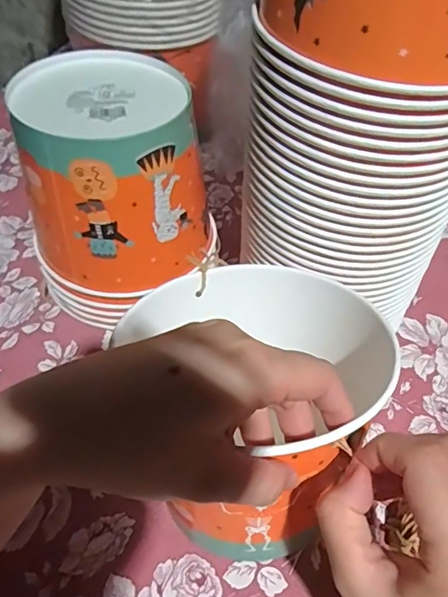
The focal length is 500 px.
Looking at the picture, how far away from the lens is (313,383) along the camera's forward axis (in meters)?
0.21

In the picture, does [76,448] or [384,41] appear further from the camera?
[384,41]

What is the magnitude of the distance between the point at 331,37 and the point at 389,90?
0.04 m

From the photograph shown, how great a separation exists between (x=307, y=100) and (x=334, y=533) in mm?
233

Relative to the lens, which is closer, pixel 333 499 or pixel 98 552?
pixel 333 499

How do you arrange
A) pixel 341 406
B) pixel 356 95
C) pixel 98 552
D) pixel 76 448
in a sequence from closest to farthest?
1. pixel 76 448
2. pixel 341 406
3. pixel 356 95
4. pixel 98 552

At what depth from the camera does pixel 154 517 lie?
0.36m

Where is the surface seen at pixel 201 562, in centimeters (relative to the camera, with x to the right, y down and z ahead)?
(-1.6, 18.8, 34.2)

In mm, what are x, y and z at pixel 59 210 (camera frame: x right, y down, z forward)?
(-121, -64, 396)

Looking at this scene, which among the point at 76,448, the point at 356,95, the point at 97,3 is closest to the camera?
the point at 76,448

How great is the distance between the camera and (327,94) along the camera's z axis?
0.29 metres

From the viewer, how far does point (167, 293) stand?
346 millimetres

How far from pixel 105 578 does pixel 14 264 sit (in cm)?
32.4

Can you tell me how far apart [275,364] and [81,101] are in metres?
0.29

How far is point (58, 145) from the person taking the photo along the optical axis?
1.189ft

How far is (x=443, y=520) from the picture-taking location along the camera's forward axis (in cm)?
18.1

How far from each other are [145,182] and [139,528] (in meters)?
0.25

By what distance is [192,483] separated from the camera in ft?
0.64

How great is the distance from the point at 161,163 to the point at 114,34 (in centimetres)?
24.2

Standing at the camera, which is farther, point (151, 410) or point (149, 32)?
point (149, 32)

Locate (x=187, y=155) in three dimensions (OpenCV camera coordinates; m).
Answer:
(-0.027, -0.108, 0.404)

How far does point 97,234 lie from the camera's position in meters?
0.40

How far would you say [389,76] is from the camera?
0.883 feet
